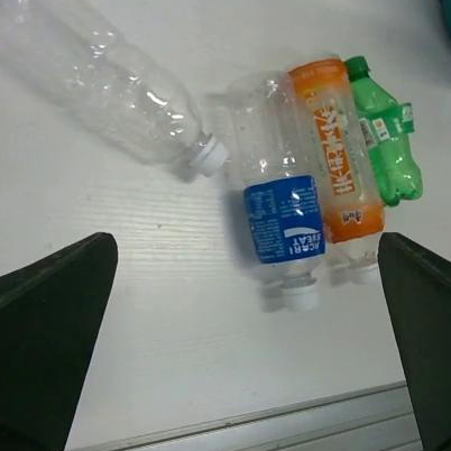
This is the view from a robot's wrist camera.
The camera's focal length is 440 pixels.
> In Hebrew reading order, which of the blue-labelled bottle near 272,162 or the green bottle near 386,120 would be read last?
The blue-labelled bottle
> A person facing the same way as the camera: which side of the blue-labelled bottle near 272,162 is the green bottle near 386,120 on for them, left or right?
Right
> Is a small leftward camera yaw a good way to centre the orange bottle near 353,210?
No
